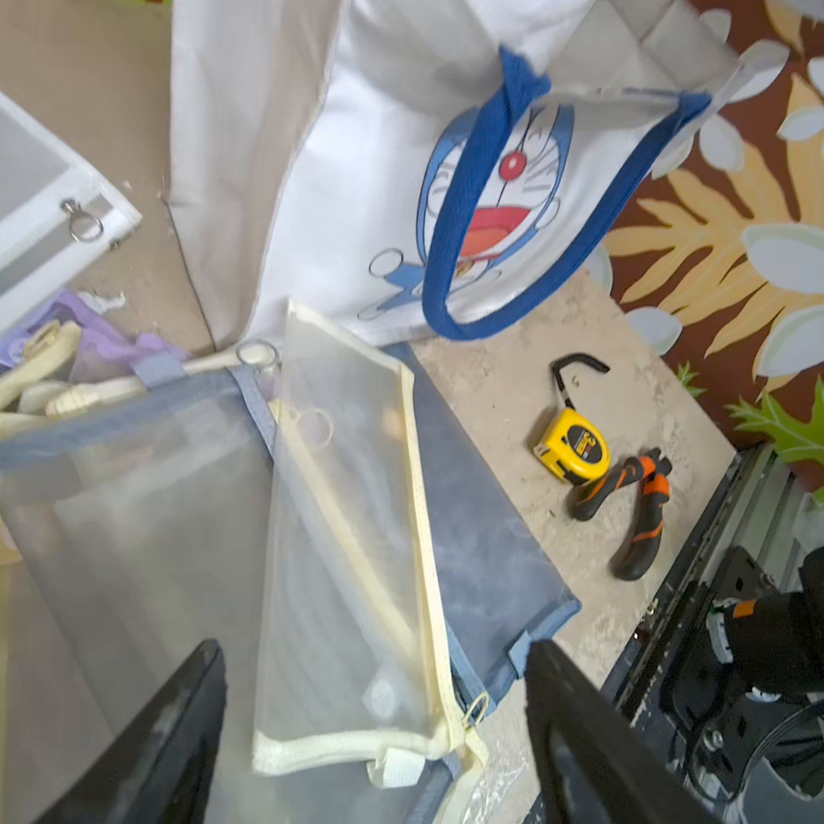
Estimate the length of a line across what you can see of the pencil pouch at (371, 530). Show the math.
Physical size ≈ 22.7 cm
Endpoints: (357, 761), (383, 354)
Size in pixels = √((383 − 357)² + (761 − 354)²) = 408 px
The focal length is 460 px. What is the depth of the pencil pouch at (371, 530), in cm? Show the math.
Depth = focal length × physical size / size in pixels = 460 × 22.7 / 408 = 25.6 cm
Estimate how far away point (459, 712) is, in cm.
26.0
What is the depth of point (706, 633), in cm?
36.7
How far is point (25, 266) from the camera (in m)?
0.251
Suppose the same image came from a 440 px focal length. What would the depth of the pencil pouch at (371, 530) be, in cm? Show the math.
Depth = focal length × physical size / size in pixels = 440 × 22.7 / 408 = 24.5 cm
